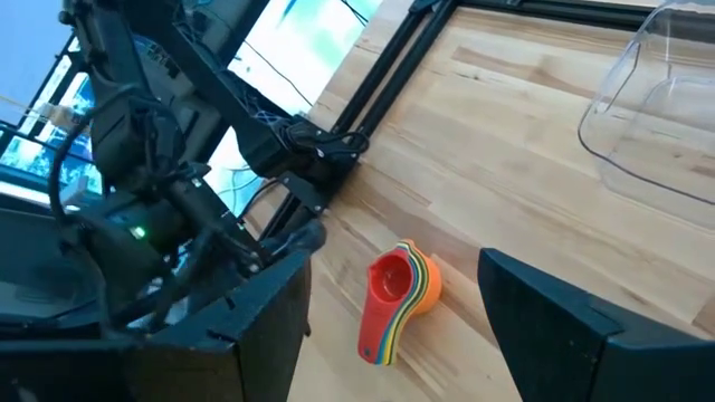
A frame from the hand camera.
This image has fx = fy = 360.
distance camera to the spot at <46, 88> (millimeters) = 2490
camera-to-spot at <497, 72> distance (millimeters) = 526
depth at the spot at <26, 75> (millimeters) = 2443
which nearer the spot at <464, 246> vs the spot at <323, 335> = spot at <464, 246>
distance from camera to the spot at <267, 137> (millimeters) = 508
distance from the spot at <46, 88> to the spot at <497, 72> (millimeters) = 3162
